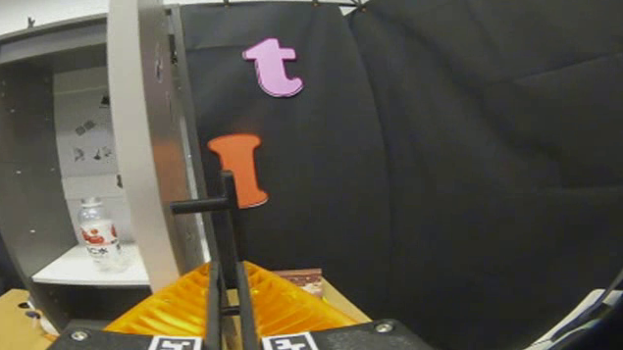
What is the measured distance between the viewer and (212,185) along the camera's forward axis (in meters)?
1.08

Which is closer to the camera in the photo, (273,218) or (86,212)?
(86,212)

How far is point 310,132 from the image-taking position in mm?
1232

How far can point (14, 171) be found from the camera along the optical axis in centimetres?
40.3

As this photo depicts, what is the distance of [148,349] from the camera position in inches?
2.43

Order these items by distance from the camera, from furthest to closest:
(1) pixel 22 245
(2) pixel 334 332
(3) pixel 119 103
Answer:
(1) pixel 22 245
(3) pixel 119 103
(2) pixel 334 332

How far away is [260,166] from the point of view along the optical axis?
3.795 ft

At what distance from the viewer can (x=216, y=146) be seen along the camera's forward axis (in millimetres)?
1087

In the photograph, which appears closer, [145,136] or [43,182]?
[145,136]

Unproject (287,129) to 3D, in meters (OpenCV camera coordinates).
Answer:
(-0.089, -0.198, 1.201)

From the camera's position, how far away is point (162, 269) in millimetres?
130

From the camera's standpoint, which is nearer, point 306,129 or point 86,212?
point 86,212

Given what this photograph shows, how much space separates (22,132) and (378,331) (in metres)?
0.73

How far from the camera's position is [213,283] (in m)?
0.12

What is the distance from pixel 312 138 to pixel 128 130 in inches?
44.35

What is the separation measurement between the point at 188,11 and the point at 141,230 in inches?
48.74

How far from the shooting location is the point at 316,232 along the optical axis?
4.051 feet

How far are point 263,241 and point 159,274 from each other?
1060 mm

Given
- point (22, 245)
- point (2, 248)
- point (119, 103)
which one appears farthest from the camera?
point (2, 248)

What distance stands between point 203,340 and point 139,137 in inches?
3.91

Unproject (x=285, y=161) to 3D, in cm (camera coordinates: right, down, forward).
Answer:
(-9.7, -5.9, 119.3)

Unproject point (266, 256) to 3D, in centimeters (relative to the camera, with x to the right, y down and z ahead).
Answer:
(-16.0, 35.9, 116.6)

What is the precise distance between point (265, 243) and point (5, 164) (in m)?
0.93
